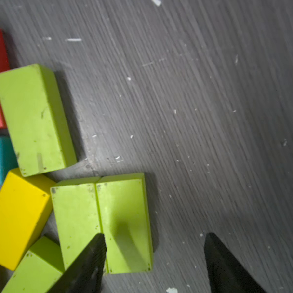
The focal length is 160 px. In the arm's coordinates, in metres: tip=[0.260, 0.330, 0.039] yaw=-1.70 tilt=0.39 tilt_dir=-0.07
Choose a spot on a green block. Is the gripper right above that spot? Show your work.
Green block: pixel (124, 223)
Where the gripper would land: (160, 220)
Offset right in the image ≈ -0.023 m
Offset up in the image ≈ 0.004 m
Image right, in the arm's axes = (cos(yaw), sin(yaw)) = (cos(-1.70), sin(-1.70)) = (-0.129, -0.992)
Image up, in the arm's axes = (-sin(yaw), cos(yaw)) = (0.992, -0.129)
Move = offset right * image right + offset up * image up = -0.023 * (-0.129, -0.992) + 0.004 * (0.992, -0.129) = (0.007, 0.022) m
Goal = tip + move = (0.260, 0.330) + (0.007, 0.022) = (0.267, 0.352) m
Distance to move = sqrt(0.007^2 + 0.022^2) = 0.023 m
Lined up (within 0.02 m)? 0.023 >= 0.02, so no
